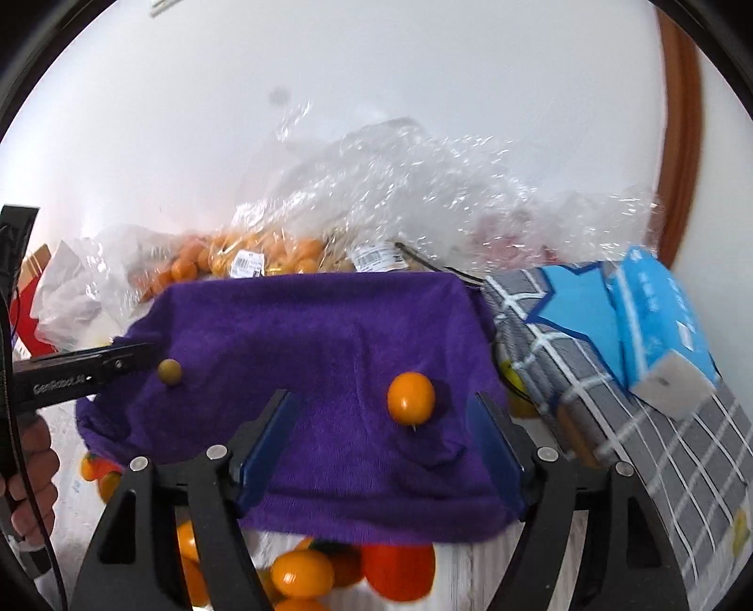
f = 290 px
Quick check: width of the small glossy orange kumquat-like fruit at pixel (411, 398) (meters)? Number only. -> 0.032
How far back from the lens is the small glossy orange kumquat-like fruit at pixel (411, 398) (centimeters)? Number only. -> 17.6
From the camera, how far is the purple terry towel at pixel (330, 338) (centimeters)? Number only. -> 25.3
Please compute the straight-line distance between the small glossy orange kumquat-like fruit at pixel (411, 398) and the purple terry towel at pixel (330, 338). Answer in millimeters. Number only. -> 106
